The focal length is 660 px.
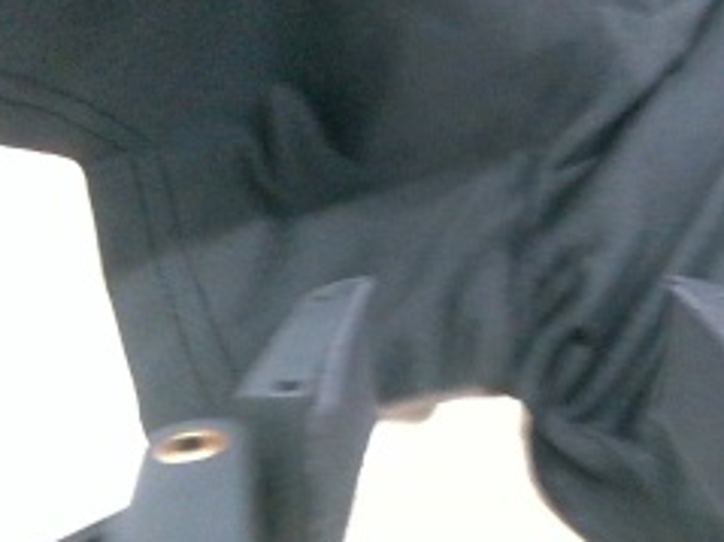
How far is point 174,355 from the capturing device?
118 millimetres

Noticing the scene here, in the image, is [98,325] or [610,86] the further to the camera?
[610,86]

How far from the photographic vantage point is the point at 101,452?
0.373ft

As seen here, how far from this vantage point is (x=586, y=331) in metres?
0.127

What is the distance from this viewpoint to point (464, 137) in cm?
15.7

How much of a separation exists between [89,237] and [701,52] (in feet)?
0.516

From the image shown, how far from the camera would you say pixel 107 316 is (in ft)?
0.426

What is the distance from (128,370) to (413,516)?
0.057 metres

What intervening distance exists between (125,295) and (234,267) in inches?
0.79

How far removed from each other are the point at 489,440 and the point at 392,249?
1.83 inches

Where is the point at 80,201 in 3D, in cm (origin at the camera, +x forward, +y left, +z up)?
(14.3, 5.6, 1.4)

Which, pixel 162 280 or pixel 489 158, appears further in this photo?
pixel 489 158

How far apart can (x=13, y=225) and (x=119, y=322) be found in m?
0.047

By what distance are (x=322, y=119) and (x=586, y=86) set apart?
0.221 ft

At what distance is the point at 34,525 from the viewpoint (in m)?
0.114

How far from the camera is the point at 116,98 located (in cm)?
13.5

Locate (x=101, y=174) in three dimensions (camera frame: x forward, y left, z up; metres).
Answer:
(0.142, 0.052, 0.020)

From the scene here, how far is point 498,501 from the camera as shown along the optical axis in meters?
0.112

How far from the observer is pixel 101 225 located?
136mm

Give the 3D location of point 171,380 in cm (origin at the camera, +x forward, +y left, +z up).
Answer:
(11.6, 3.2, -1.8)

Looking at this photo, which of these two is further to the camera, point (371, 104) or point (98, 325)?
point (371, 104)
